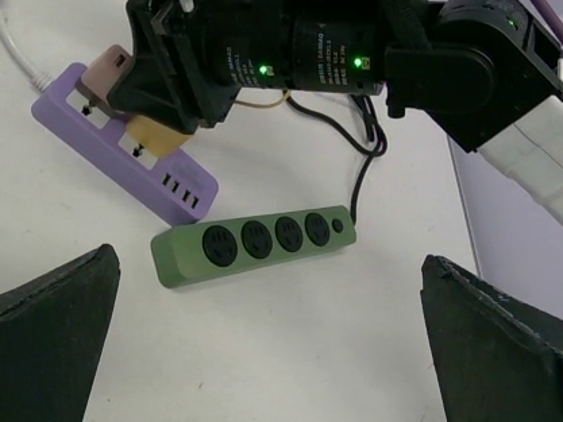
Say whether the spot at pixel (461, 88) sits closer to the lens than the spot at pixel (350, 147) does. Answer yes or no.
yes
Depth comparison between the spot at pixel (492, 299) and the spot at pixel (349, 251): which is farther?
the spot at pixel (349, 251)
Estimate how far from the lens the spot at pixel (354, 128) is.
about 28.8 inches
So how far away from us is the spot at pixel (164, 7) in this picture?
about 11.7 inches
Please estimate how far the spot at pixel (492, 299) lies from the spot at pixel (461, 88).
about 7.1 inches
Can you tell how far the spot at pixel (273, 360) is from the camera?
about 19.5 inches
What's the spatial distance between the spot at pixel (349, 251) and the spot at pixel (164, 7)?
about 15.7 inches
